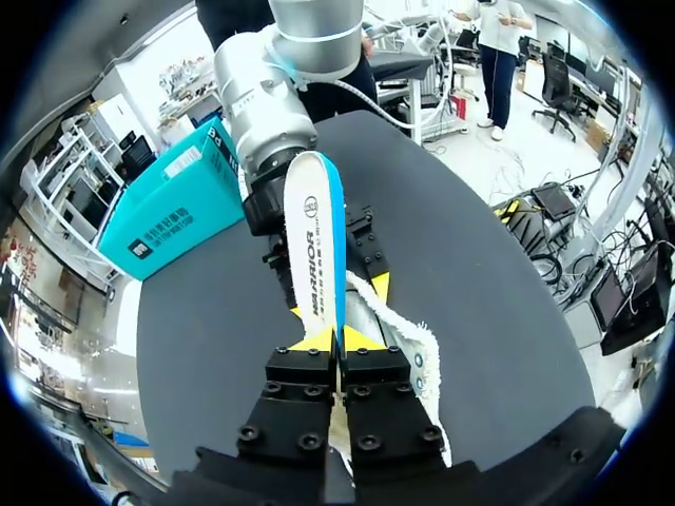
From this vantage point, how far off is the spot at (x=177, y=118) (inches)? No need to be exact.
~103 inches
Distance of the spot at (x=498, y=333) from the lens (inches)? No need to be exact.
~7 inches
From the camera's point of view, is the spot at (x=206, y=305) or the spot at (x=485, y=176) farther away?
the spot at (x=485, y=176)
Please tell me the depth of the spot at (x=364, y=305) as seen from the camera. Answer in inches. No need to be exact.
~9 inches
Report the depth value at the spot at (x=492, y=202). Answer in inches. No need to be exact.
~45 inches
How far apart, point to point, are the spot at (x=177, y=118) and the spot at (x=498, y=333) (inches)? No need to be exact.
~178 inches
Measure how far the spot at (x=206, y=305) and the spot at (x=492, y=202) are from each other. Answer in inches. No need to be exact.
~59 inches
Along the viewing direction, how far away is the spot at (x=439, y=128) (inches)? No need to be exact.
~57 inches
